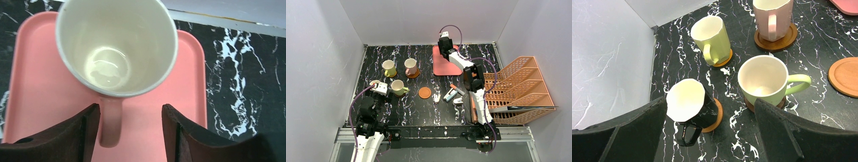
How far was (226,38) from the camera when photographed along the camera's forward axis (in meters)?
0.279

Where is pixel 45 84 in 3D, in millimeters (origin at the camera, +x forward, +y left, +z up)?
(197, 105, -4)

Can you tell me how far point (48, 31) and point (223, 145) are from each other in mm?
211

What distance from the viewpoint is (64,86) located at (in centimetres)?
20.2

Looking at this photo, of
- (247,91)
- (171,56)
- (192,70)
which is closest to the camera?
(171,56)

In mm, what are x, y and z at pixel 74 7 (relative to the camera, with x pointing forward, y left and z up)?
(129, 48, 51)

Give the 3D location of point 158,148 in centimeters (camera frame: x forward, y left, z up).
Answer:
(21.8, -1.9, -8.0)

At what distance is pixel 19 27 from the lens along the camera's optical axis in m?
0.203

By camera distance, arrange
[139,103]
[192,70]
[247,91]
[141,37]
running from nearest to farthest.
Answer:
[141,37] < [139,103] < [192,70] < [247,91]

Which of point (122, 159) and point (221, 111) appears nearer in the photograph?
point (122, 159)

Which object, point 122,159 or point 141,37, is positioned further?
point 122,159

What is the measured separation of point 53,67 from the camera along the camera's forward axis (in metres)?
0.202

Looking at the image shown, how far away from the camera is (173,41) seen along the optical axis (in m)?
0.135

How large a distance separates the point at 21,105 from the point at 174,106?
0.568 feet

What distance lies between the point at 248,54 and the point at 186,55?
0.109 m

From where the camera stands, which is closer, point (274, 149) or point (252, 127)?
point (274, 149)

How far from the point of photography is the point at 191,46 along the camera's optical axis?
252 mm

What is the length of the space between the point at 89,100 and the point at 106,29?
84 mm

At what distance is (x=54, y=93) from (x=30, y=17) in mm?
94

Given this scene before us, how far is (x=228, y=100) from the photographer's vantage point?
26.0cm

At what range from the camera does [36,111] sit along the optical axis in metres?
0.189

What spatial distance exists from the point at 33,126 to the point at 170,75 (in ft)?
0.546

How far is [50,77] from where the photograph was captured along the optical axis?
199 mm
